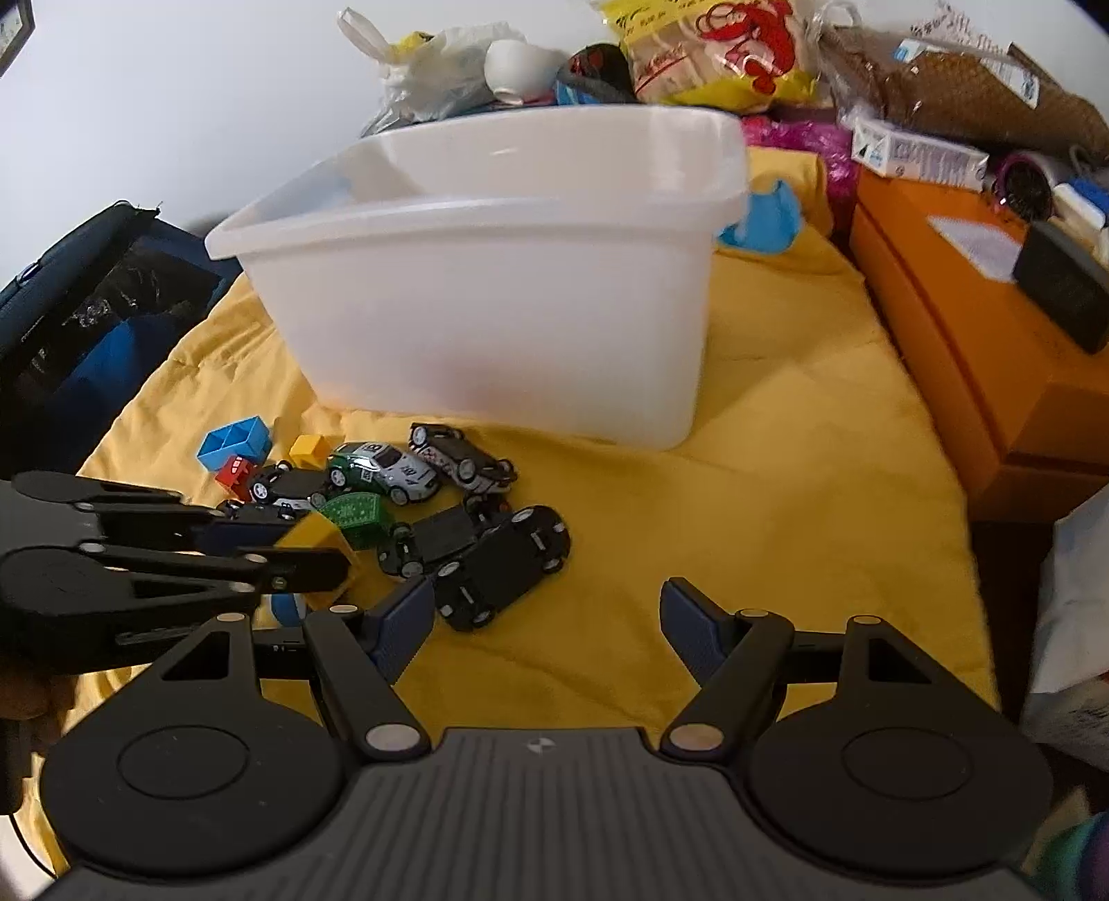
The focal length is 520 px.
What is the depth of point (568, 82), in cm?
44.4
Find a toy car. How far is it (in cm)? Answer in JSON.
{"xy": [525, 549], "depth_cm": 21.1}
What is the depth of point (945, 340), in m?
0.232
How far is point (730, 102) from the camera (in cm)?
40.7
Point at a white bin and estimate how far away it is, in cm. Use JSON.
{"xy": [506, 267], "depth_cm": 19.1}
